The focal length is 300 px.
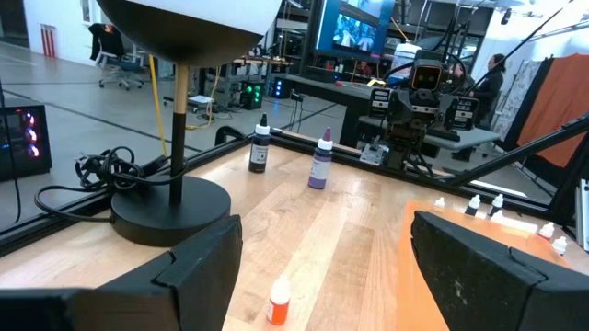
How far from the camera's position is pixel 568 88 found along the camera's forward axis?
2638 mm

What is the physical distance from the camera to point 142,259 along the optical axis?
1.065 ft

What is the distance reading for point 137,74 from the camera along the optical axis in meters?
4.520

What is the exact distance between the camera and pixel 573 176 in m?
0.603

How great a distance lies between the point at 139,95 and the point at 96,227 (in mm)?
4325

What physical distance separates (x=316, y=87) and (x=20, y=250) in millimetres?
1093

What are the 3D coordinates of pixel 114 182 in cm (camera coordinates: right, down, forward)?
(-24.4, 1.9, 39.6)

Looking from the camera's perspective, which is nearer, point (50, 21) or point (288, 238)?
point (288, 238)

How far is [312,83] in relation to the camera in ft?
4.139

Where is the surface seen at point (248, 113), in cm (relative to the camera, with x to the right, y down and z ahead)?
(-63.2, -72.0, 391.8)

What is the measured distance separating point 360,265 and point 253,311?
6.21 inches

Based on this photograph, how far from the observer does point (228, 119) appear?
138.82 inches

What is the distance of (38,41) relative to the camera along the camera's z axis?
491.3cm

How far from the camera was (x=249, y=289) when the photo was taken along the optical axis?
0.315 m

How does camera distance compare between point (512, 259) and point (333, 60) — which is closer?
point (512, 259)

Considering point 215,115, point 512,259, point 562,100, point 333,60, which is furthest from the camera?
point 215,115

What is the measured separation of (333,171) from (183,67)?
44.0 cm
